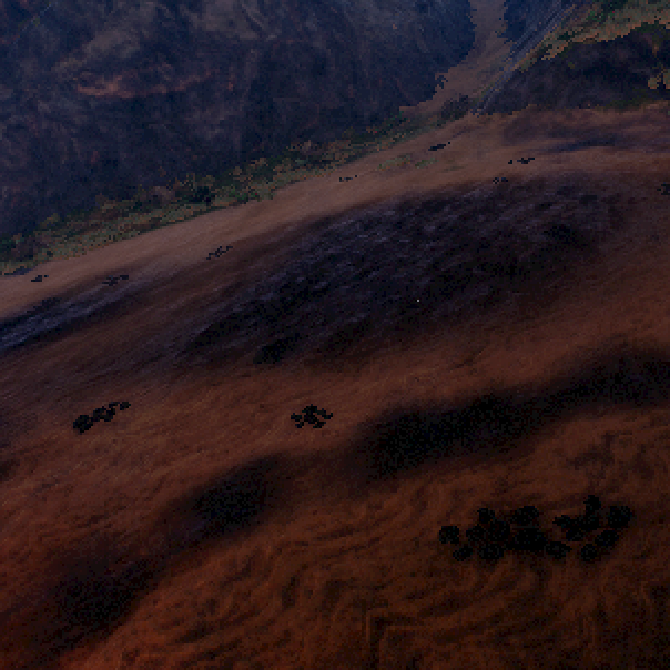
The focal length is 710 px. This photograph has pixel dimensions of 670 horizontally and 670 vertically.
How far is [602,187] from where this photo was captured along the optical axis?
44.8ft

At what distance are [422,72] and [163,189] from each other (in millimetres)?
12089

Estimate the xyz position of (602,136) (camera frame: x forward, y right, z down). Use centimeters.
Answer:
(1753, 672, -486)

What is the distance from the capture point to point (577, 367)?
7697 millimetres

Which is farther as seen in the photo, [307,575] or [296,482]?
[296,482]

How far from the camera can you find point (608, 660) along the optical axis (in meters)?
4.21

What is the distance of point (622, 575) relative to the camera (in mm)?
4773

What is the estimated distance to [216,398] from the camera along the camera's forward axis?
986cm

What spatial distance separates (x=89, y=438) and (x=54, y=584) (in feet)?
10.2

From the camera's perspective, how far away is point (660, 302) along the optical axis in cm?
856

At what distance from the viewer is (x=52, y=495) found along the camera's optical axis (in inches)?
340

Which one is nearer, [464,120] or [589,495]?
[589,495]

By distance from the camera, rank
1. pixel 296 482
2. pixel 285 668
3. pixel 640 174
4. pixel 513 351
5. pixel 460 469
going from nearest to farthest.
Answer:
1. pixel 285 668
2. pixel 460 469
3. pixel 296 482
4. pixel 513 351
5. pixel 640 174

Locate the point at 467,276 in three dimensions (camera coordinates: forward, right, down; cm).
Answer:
(1139, 218, -90)

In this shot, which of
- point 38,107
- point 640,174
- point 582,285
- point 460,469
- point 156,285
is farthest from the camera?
point 38,107

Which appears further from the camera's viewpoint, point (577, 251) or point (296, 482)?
point (577, 251)

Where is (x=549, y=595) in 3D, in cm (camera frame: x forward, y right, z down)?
(480, 155, 189)

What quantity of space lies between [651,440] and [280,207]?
50.6 ft

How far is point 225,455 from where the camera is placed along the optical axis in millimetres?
8116

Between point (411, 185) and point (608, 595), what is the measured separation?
14740 millimetres

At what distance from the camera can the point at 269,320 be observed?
1212 centimetres

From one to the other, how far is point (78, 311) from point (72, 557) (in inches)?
376

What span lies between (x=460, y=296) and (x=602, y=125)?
10354 mm
